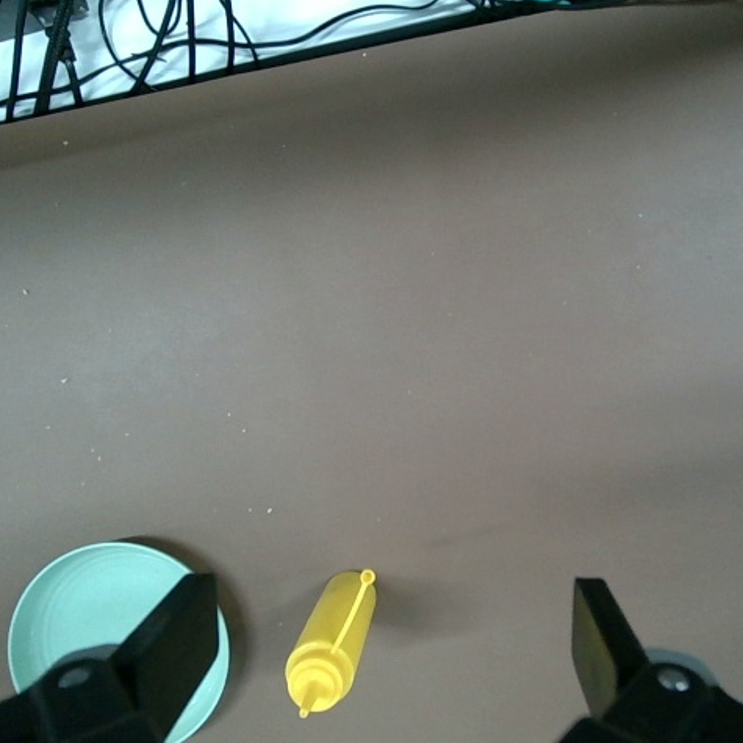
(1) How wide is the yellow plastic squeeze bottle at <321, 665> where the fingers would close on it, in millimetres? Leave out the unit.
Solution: 45
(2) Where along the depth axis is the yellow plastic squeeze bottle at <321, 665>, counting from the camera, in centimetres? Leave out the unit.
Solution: 40.8
